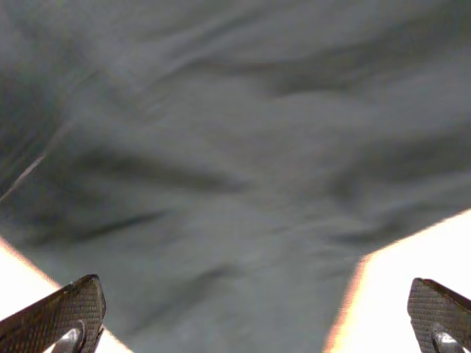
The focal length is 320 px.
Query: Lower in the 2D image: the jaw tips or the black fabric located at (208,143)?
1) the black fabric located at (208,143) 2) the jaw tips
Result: 2) the jaw tips
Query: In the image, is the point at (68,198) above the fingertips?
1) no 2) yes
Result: 2) yes
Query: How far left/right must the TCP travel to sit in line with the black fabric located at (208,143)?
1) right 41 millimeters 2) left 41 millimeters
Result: 2) left 41 millimeters
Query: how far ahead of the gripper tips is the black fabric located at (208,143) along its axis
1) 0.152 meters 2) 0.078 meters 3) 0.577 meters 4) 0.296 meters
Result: 1) 0.152 meters
